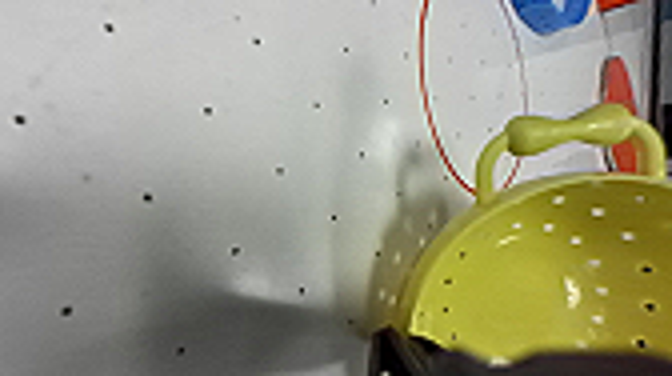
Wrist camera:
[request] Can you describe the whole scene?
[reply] A yellow-green colander-like bowl with small holes and a looped handle is at the right, against a pale surface dotted with dark spots. Behind it are a thin red curved outline and some blue and red shapes, and a dark object runs along the bottom edge. Soft grey shadows fall across the pale surface.
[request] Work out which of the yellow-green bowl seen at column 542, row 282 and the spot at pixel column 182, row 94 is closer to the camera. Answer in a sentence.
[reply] Comparing the yellow-green bowl seen at column 542, row 282 and the spot at pixel column 182, row 94, the smaller distance from the camera belongs to the spot at pixel column 182, row 94.
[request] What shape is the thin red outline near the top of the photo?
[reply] A rounded, oval-like loop
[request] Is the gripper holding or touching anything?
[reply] The dark part at the bottom edge overlaps the yellow-green item in view, but it isn't clear whether it is touching or holding it.
